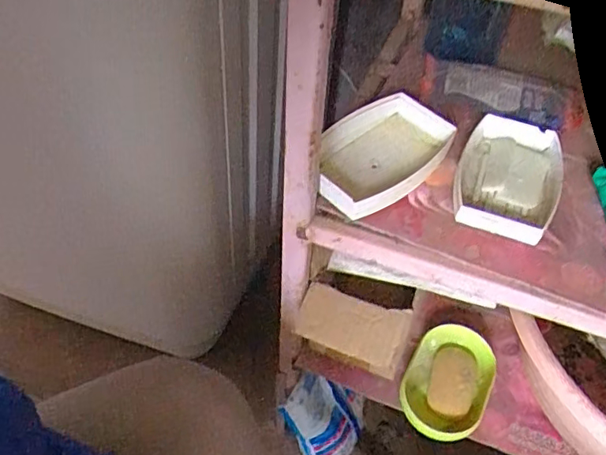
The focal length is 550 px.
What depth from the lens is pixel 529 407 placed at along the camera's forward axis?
51.6 cm

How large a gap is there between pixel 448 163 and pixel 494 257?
8.7 cm

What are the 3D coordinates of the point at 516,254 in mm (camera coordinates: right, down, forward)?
(143, 18, 366)

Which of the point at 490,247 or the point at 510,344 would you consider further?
the point at 510,344

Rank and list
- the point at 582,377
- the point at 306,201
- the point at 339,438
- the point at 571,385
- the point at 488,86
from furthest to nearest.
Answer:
the point at 339,438 > the point at 582,377 > the point at 488,86 > the point at 571,385 > the point at 306,201

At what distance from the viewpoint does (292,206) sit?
37.2 centimetres

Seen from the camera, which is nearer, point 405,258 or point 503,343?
point 405,258

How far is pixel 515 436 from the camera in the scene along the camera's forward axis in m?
0.497

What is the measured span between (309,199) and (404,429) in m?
0.449

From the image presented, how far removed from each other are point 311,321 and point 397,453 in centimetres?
35.5

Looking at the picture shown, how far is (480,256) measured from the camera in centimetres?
36.4

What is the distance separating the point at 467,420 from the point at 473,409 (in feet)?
0.037

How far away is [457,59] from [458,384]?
0.303 metres

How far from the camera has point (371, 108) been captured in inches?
16.76

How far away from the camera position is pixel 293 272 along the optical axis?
1.431 feet

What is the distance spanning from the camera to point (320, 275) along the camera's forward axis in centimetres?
46.7

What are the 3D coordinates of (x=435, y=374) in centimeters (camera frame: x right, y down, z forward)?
(12.8, 14.1, 52.4)

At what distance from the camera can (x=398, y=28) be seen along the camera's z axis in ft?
1.871

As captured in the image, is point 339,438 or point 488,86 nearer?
point 488,86

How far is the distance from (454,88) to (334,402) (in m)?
0.382

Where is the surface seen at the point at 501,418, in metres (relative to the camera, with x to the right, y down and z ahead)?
(0.184, 0.176, 0.505)

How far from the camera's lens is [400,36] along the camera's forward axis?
0.564 m

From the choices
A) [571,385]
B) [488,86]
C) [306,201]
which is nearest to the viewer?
[306,201]
